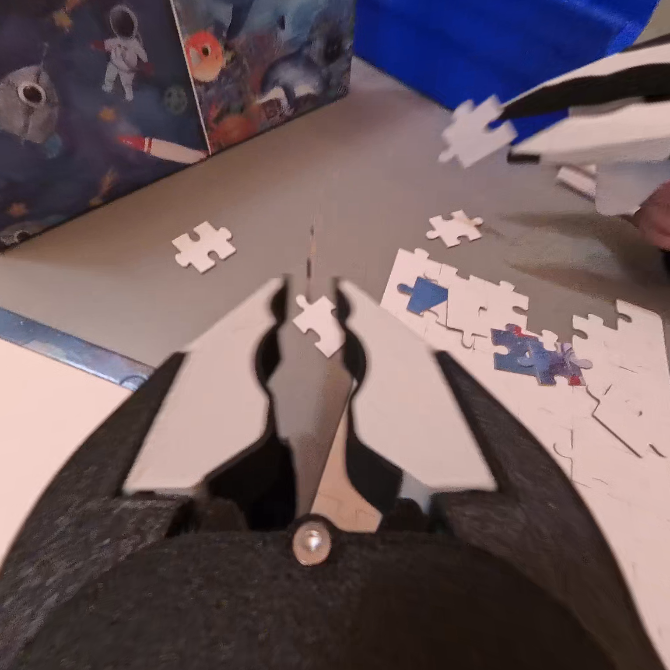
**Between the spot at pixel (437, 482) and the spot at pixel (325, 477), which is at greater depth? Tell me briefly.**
Probably the spot at pixel (325, 477).

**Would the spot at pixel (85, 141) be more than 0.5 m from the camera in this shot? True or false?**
false

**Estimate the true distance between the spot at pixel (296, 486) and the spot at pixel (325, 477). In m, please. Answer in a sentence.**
I get 0.015 m.

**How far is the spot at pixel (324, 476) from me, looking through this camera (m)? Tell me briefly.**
About 0.178 m.

